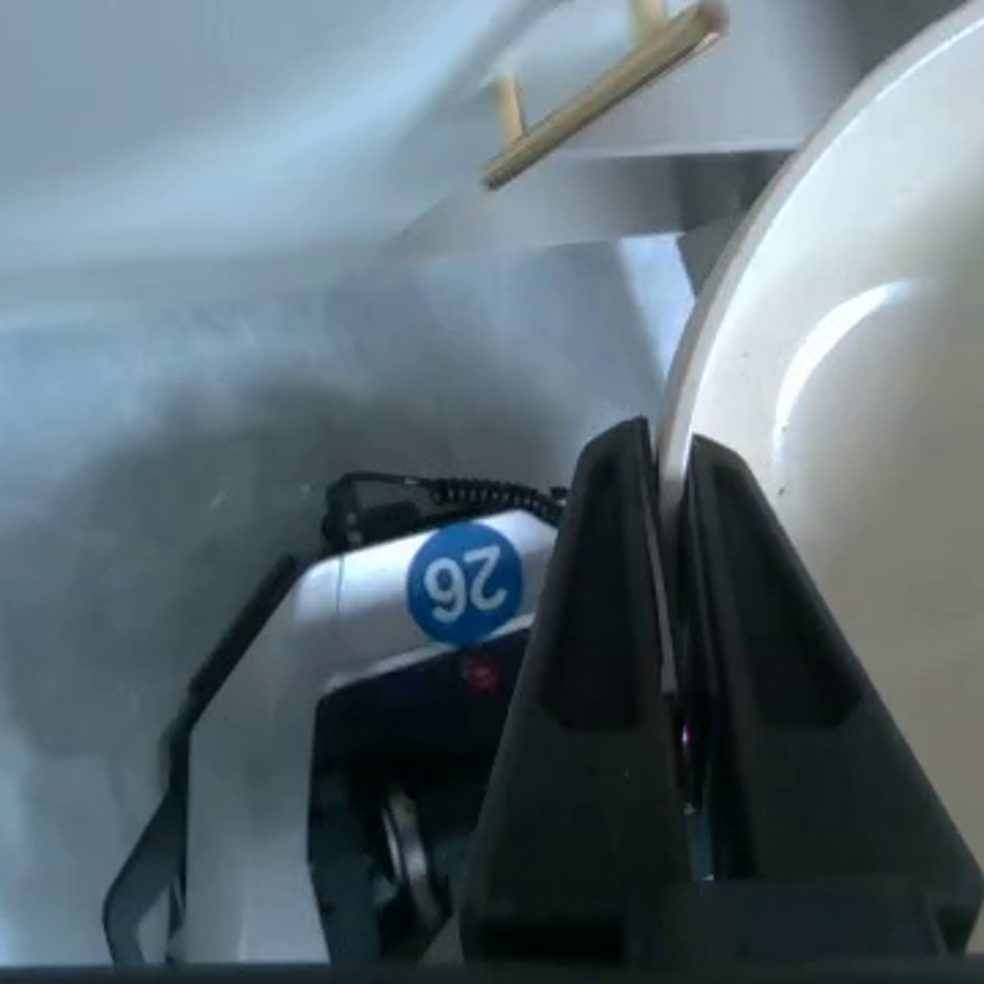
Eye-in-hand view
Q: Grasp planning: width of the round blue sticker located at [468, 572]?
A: 94mm
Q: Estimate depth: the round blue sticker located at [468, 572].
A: 710mm
